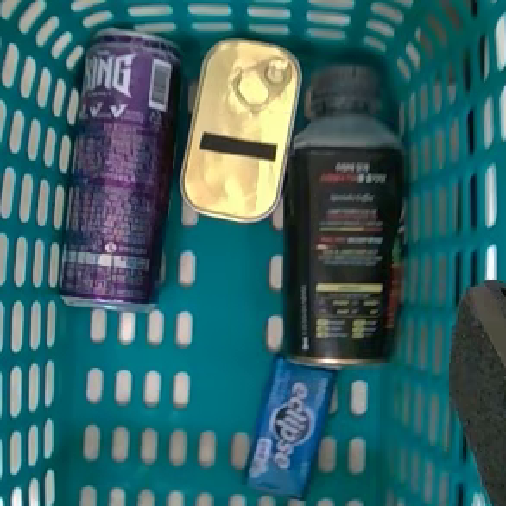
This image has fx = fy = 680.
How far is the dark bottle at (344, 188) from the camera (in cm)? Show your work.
Real span ≈ 16.7 cm
Opposite edges: (335, 367), (351, 65)
Span in pixels = sqrt((351 - 335)^2 + (367 - 65)^2) = 302 px
Distance from the camera = focal length * real span / span in pixels = 680 * 16.7 / 302 = 37.6 cm
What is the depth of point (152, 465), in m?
0.416
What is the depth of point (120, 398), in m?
0.420
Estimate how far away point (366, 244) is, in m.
0.355
